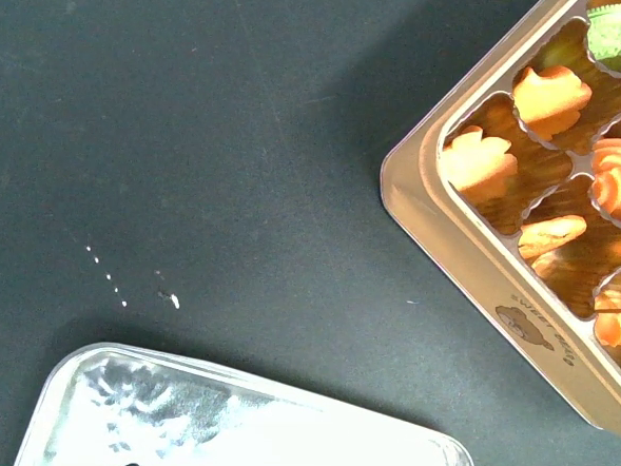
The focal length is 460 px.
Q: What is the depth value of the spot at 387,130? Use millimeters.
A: Approximately 211 mm.
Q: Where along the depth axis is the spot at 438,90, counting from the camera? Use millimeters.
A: The spot at 438,90 sits about 216 mm away.
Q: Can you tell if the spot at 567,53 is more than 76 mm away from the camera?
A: Yes
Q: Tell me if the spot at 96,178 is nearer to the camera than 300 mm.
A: Yes
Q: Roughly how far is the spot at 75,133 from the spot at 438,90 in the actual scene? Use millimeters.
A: Just about 161 mm.
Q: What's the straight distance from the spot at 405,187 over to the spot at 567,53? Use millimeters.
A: Somewhere around 83 mm.
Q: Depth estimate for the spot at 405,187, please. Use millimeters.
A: About 178 mm.
